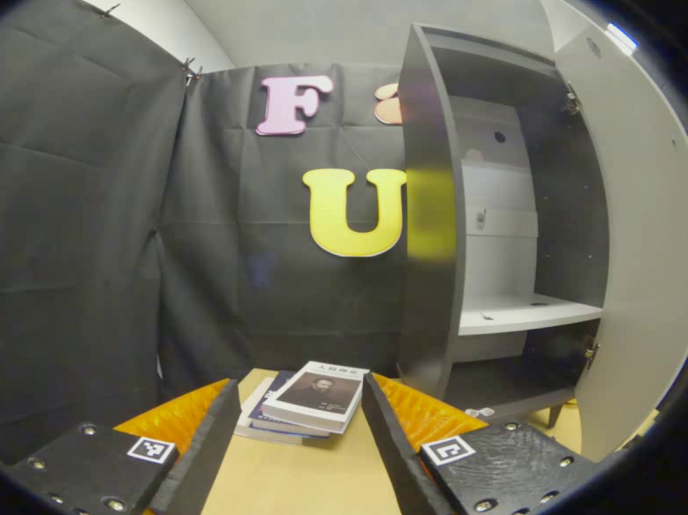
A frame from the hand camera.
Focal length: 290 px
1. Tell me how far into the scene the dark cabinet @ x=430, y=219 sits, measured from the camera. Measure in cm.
51.3 centimeters
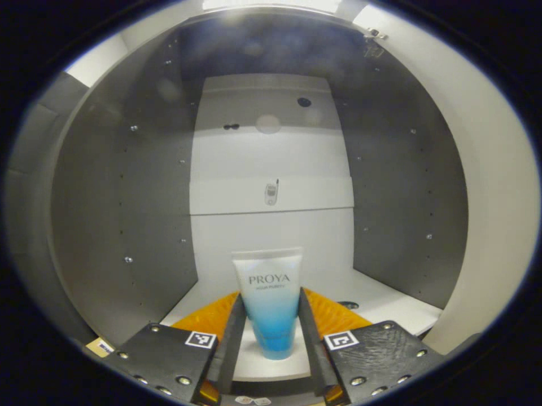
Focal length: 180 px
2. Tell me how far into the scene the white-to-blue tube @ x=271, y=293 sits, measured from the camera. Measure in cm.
11.0 centimeters
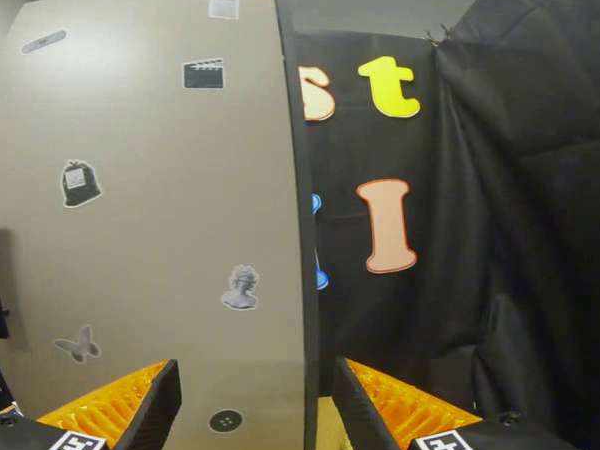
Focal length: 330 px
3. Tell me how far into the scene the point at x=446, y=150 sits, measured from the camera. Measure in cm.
86.2 centimeters
